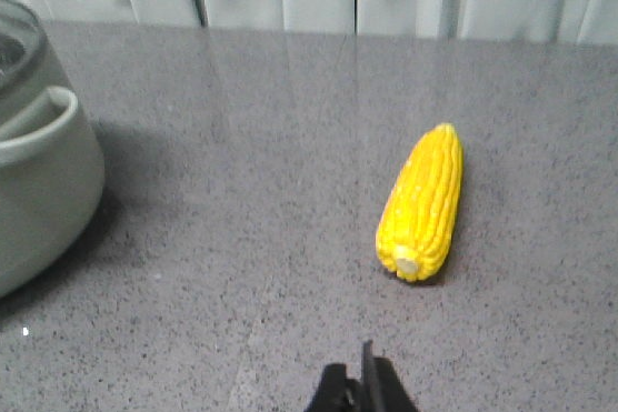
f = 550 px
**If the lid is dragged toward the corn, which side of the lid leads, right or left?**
right

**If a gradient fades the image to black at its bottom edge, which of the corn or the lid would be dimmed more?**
the corn

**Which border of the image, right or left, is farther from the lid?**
right

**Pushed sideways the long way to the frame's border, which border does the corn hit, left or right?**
left

